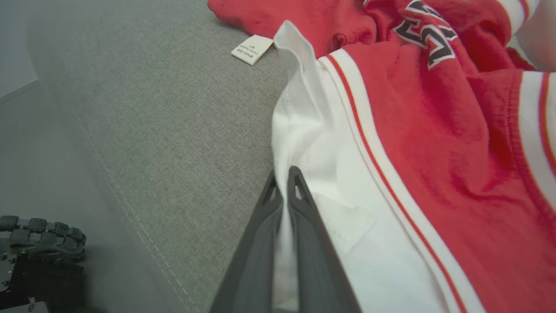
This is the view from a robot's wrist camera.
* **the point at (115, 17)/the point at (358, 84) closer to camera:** the point at (358, 84)
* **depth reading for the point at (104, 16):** 0.246 m
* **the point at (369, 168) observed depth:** 0.119 m
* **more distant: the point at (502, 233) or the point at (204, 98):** the point at (204, 98)
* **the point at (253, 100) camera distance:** 0.164 m
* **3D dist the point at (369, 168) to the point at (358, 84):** 0.050 m
